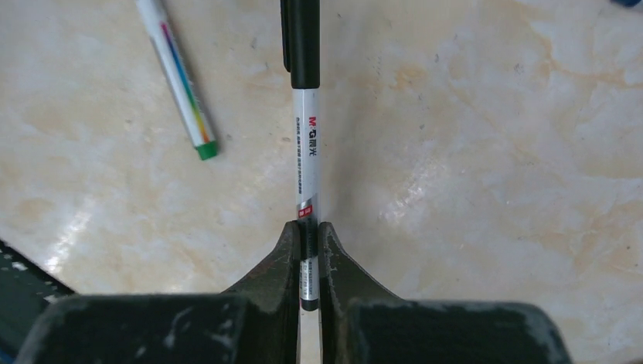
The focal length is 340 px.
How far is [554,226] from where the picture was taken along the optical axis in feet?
0.532

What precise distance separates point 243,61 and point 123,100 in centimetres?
6.5

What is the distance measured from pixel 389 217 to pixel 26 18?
203mm

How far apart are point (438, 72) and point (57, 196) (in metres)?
0.209

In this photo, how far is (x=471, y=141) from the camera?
156mm

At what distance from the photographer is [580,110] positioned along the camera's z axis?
14.9cm

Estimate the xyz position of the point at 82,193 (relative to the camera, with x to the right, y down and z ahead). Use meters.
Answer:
(-0.131, 0.006, 0.181)

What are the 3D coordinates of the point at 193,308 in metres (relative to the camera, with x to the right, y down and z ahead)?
(-0.013, 0.012, 0.033)

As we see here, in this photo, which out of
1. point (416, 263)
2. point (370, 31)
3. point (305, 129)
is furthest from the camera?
point (416, 263)

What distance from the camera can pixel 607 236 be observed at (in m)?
0.161

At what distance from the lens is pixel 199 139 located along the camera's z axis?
0.157 m

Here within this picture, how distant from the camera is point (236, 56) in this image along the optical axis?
0.157 meters

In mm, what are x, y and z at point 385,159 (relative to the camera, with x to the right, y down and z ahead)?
(31, -11, 162)

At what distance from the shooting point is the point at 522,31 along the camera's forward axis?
14.4 centimetres

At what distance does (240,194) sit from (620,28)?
0.186m

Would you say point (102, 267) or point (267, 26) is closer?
point (267, 26)

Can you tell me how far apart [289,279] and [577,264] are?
0.527 ft

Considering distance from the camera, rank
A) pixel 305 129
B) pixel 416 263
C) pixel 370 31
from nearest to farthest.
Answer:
pixel 305 129 < pixel 370 31 < pixel 416 263

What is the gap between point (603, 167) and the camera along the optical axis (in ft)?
0.504

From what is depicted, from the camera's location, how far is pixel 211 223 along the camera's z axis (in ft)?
0.584

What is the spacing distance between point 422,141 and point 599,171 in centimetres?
8.3

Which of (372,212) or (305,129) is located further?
(372,212)

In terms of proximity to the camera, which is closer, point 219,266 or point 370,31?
point 370,31
